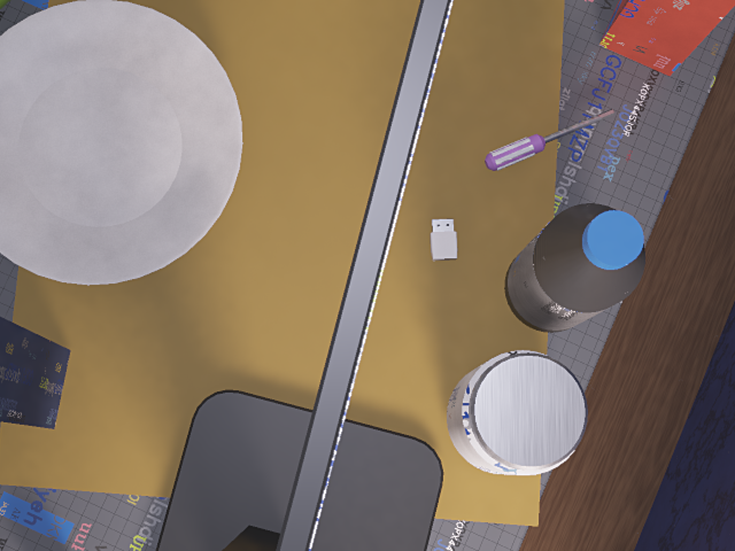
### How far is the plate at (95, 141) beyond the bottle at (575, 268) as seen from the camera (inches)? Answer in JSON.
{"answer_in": 6.1}

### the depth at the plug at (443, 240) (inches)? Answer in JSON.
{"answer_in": 33.7}

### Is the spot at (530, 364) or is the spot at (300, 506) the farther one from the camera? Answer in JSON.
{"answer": "spot at (530, 364)"}

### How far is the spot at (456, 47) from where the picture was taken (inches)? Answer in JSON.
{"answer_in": 34.9}

